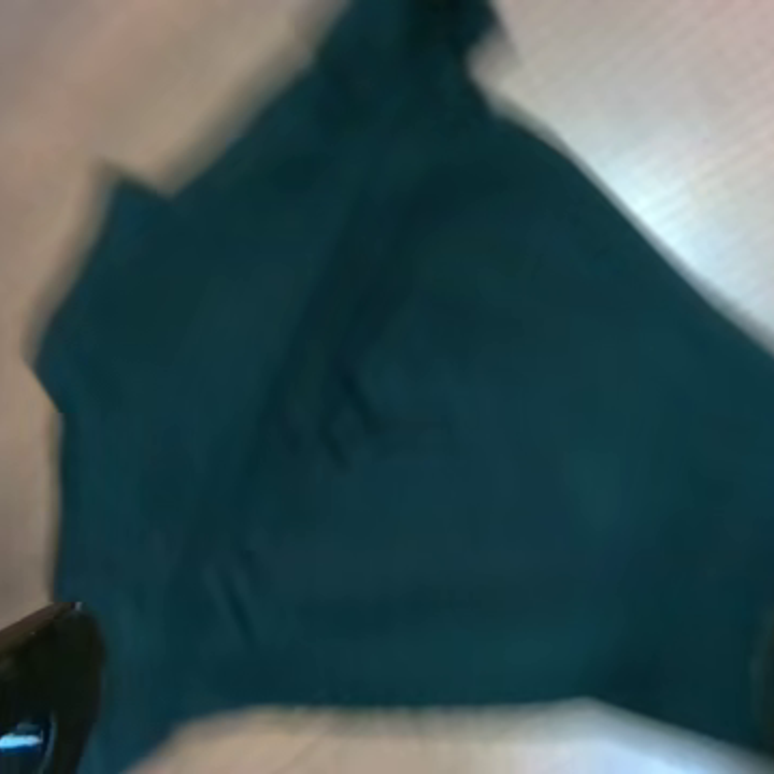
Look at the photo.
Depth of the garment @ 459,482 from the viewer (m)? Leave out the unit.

0.405

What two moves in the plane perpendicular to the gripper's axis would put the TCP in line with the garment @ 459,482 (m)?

0.017 to the right / 0.149 down

